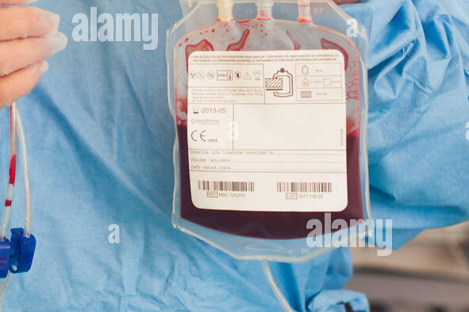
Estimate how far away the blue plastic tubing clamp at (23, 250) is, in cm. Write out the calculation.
Opposite edges: (21, 228), (21, 273)
Real span ≈ 3.7 cm
Span in pixels = 273 − 228 = 45 px
Focal length ≈ 800 px
Distance from the camera = focal length × real span ÷ span in pixels = 800 × 3.7 ÷ 45 = 65.8 cm
